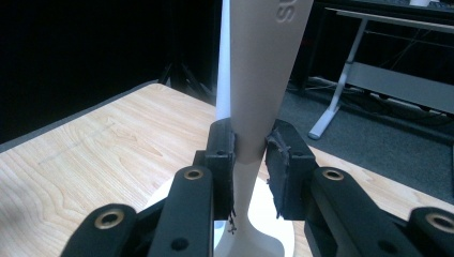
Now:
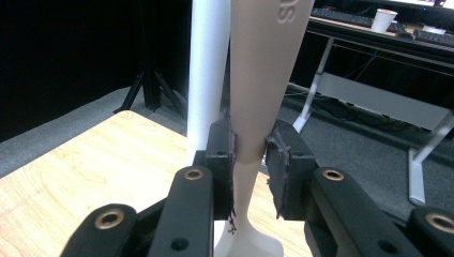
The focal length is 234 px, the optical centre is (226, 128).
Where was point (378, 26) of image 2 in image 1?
[417, 3]
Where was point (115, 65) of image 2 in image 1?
[145, 57]
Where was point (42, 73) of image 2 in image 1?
[80, 62]
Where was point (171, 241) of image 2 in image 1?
on the gripper
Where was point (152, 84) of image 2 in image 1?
[179, 75]
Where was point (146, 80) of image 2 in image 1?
[173, 72]
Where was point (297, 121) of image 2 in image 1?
[324, 114]
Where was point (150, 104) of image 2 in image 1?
hidden
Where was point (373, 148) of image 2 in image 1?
[410, 142]
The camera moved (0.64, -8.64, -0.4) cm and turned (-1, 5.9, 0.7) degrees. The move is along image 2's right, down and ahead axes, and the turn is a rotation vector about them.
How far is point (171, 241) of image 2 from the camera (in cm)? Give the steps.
Same point in image 1: it moves with the camera, so can't triangulate
Depth ≈ 4.8 cm
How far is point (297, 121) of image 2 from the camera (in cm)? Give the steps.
Same point in image 1: (324, 114)
Lens distortion: small
With the camera's turn undone = (324, 114) rotated by (1, -5.9, -0.7) degrees = (297, 109)
Parallax in y = 109 - 121 = -12 px
Pixels from centre = 109 - 128 = -19 px
Depth = (focal length · move down - pixels from centre · move ahead) / parallax = (234 · (-8.64) - (-19) · (-0.4)) / (-12) = (-2021.76 - 7.6) / (-12) = -2029.36 / (-12) = 169.1 cm
